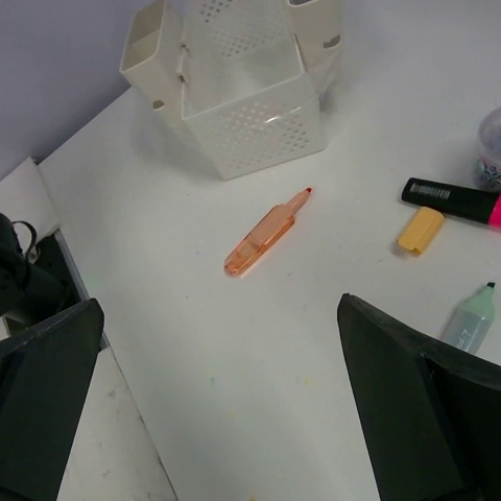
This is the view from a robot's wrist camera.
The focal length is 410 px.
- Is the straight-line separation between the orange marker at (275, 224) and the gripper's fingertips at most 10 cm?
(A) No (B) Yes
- A
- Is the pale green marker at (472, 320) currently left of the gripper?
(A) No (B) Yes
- A
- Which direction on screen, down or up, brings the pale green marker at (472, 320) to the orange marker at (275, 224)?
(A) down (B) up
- B
